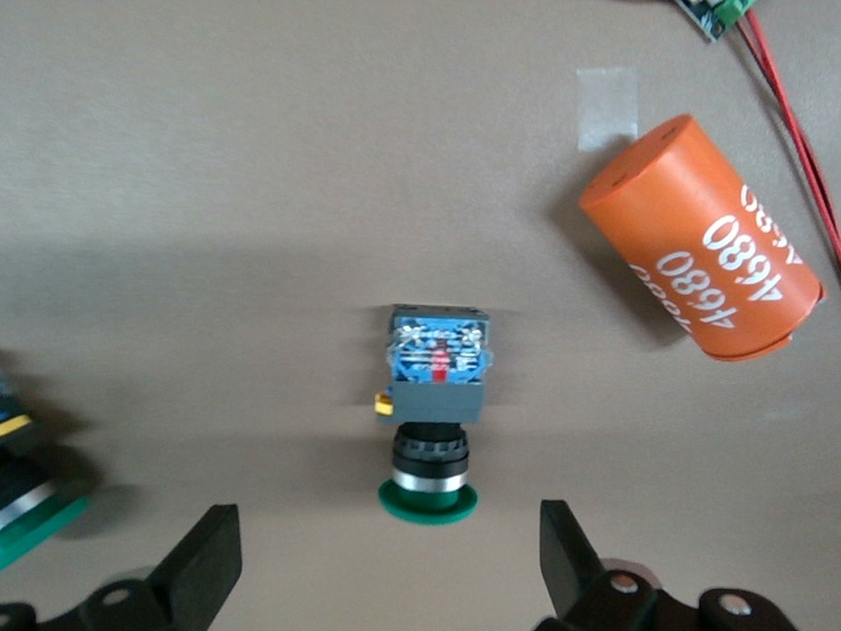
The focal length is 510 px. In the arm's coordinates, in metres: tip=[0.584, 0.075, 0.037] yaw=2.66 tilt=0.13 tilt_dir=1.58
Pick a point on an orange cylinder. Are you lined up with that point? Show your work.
Orange cylinder: pixel (670, 203)
Where the gripper would land: (392, 475)
Offset right in the picture ~ 0.092 m
Offset up in the picture ~ 0.096 m
Picture right, in the arm's axes = (cos(yaw), sin(yaw)) = (cos(2.66), sin(2.66)) = (-0.886, 0.463)
Picture up, in the arm's axes = (-sin(yaw), cos(yaw)) = (-0.463, -0.886)
Move = offset right * picture right + offset up * picture up = 0.092 * (-0.886, 0.463) + 0.096 * (-0.463, -0.886) = (-0.126, -0.042) m
Goal = tip + move = (0.584, 0.075) + (-0.126, -0.042) = (0.458, 0.033) m
Length of the move = sqrt((-0.126)**2 + (-0.042)**2) = 0.133 m
Lined up (within 0.02 m)? 0.133 >= 0.02, so no
